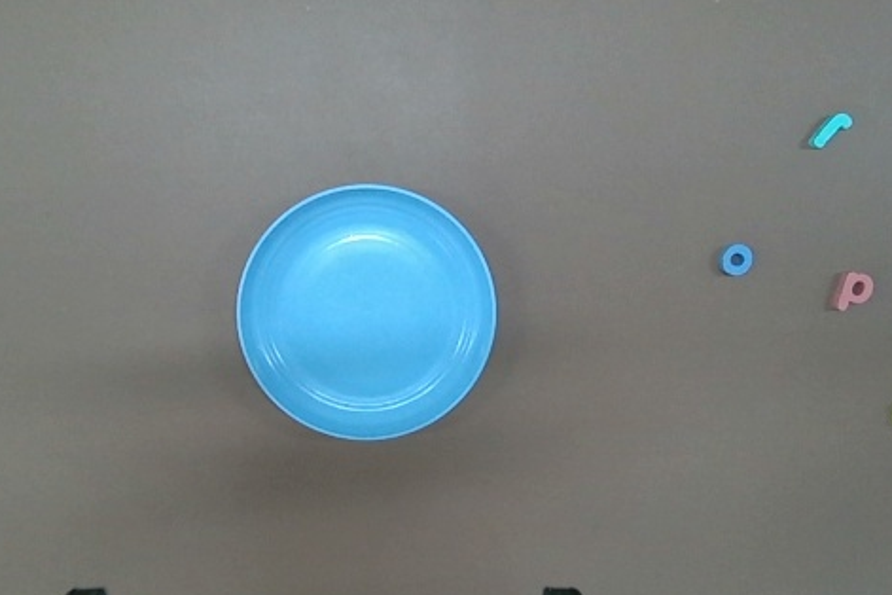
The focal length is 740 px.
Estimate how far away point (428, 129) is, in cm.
56.3
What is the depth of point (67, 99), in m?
0.549
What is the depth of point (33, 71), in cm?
54.5
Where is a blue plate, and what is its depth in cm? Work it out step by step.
Pixel: (368, 311)
Edge pixels: (275, 404), (457, 221)
Span in pixels = sqrt((457 - 275)^2 + (404 - 221)^2) = 258 px
Actual span: about 19.8 cm
Depth = focal length * actual span / span in pixels = 740 * 19.8 / 258 = 56.8 cm
